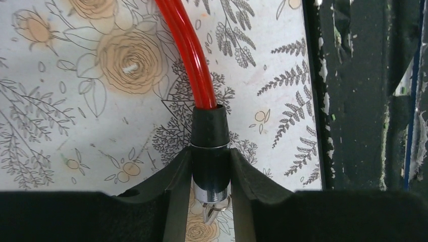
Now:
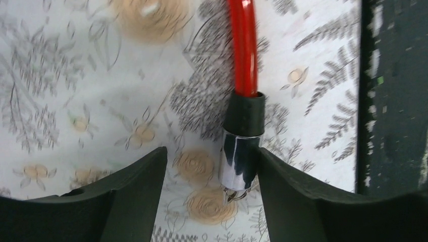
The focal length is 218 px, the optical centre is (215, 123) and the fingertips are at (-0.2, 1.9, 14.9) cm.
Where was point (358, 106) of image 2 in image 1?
[317, 138]
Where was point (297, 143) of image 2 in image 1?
[267, 172]
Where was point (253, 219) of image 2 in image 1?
[233, 239]
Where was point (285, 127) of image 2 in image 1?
[256, 159]
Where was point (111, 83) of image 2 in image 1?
[99, 129]
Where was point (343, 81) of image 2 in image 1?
[302, 118]
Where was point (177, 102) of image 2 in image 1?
[158, 141]
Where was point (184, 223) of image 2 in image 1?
out of view
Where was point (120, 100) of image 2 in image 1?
[108, 142]
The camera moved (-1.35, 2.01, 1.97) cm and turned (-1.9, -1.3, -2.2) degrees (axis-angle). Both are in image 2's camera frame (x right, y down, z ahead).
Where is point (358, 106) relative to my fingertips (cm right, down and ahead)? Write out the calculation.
In image 1: (317, 138)
Lens distortion: small
Without the rotation = (317, 138) rotated by (1.9, 1.3, 2.2) degrees = (322, 135)
Disparity in x = 322 - 358 = -36 px
Pixels from centre = 322 - 215 = 107 px
Depth = (focal length × move right - pixels from centre × move ahead) / disparity = (218 × (-1.35) - 107 × 1.97) / (-36) = (-294.3 - 210.79) / (-36) = -505.09 / (-36) = 14.0 cm
Right of the camera = (x - centre x) × depth / focal length = (358 - 215) × 14.0 / 218 = 9.2 cm
Down from the camera = (y - centre y) × depth / focal length = (106 - 123) × 14.0 / 218 = -1.1 cm
From the fingertips = (right, down, depth) - fingertips = (9.2, -1.1, 14.0) - (-0.2, 1.9, 14.9) = (9.4, -3.0, -0.9) cm
Would closing now pinch that exact spot? no
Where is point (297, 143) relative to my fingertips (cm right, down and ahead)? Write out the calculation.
In image 1: (267, 172)
Lens distortion: small
Without the rotation = (267, 172) rotated by (1.9, 1.3, 2.2) degrees = (270, 167)
Disparity in x = 270 - 297 = -27 px
Pixels from centre = 270 - 215 = 55 px
Depth = (focal length × move right - pixels from centre × move ahead) / disparity = (218 × (-1.35) - 55 × 1.97) / (-27) = (-294.3 - 108.35) / (-27) = -402.65 / (-27) = 14.9 cm
Right of the camera = (x - centre x) × depth / focal length = (297 - 215) × 14.9 / 218 = 5.6 cm
Down from the camera = (y - centre y) × depth / focal length = (143 - 123) × 14.9 / 218 = 1.4 cm
From the fingertips = (right, down, depth) - fingertips = (5.6, 1.4, 14.9) - (-0.2, 1.9, 14.9) = (5.8, -0.5, 0.0) cm
Would closing now pinch that exact spot? no
